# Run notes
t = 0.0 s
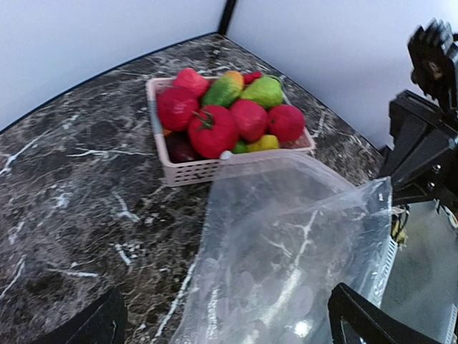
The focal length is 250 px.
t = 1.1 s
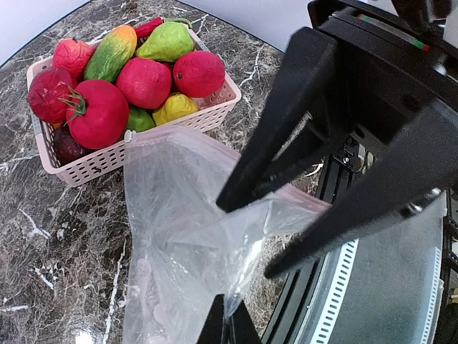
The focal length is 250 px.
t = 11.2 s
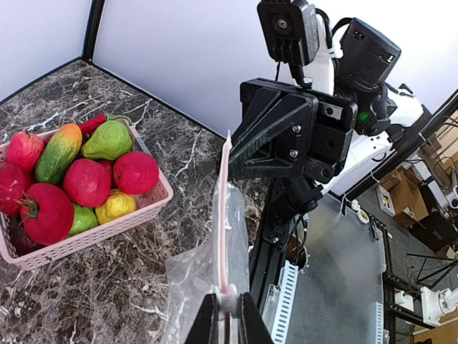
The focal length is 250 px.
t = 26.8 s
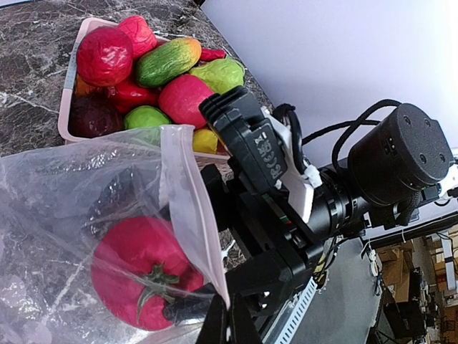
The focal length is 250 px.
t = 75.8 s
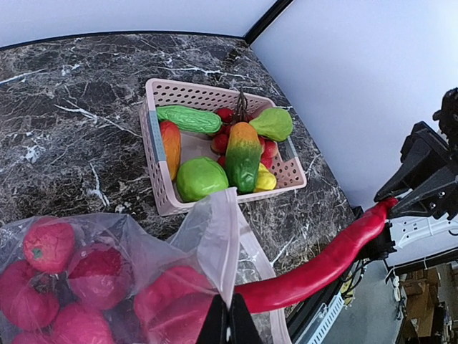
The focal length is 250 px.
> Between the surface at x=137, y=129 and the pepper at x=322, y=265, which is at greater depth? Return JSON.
{"result": "surface at x=137, y=129"}
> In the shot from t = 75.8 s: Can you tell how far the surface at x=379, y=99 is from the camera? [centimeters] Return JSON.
{"result_cm": 60.5}
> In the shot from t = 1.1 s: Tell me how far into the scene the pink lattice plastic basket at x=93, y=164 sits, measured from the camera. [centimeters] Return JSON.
{"result_cm": 29.1}
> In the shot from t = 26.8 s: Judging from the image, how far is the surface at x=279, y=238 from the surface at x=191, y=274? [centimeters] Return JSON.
{"result_cm": 5.6}
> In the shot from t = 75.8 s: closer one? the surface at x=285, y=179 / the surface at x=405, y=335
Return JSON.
{"result": "surface at x=285, y=179"}
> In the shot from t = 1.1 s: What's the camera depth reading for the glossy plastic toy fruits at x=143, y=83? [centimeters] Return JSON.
{"result_cm": 28.8}
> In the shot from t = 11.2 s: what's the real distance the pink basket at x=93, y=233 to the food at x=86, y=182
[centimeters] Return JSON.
{"result_cm": 7.3}
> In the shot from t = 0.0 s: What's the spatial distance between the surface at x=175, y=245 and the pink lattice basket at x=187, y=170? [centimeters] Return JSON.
{"result_cm": 12.0}
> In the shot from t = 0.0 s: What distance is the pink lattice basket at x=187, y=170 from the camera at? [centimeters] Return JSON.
{"result_cm": 38.5}
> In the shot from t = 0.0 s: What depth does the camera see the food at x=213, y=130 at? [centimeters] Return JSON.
{"result_cm": 34.8}
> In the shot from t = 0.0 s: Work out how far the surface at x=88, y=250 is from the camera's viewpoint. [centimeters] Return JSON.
{"result_cm": 33.0}
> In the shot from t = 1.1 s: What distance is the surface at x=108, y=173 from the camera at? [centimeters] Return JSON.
{"result_cm": 34.2}
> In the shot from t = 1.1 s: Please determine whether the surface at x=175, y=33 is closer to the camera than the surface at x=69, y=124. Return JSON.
{"result": false}
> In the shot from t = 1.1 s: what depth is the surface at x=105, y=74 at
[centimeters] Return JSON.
{"result_cm": 28.3}
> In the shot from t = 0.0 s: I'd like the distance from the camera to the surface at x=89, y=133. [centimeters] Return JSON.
{"result_cm": 43.9}
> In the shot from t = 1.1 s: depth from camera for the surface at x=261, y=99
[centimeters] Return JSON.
{"result_cm": 48.5}
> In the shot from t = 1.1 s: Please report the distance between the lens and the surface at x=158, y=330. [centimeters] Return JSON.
{"result_cm": 27.4}
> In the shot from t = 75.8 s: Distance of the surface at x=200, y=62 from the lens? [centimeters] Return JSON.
{"result_cm": 57.8}
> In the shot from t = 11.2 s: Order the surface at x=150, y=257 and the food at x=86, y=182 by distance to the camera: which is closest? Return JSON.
{"result": "food at x=86, y=182"}
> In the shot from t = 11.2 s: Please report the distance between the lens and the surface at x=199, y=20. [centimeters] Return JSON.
{"result_cm": 55.3}
